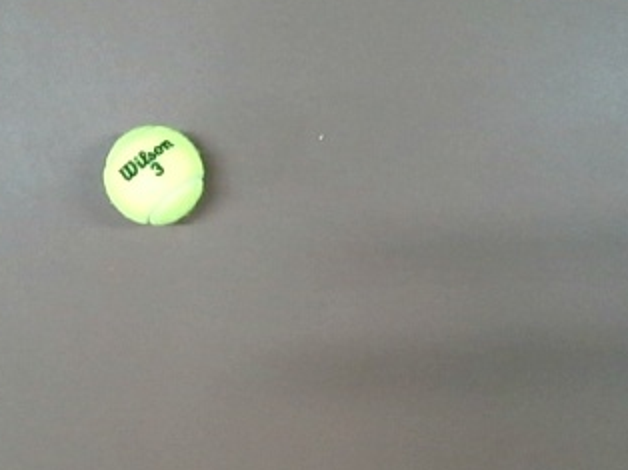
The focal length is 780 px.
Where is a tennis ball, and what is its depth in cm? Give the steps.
Pixel: (153, 179)
Edge pixels: (105, 176), (203, 176)
Span in pixels = 203 - 105 = 98 px
Physical span ≈ 6.6 cm
Distance from the camera = focal length × physical span / span in pixels = 780 × 6.6 / 98 = 52.5 cm
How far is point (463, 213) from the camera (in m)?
0.575
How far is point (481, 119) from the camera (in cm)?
56.4
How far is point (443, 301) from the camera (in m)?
0.585
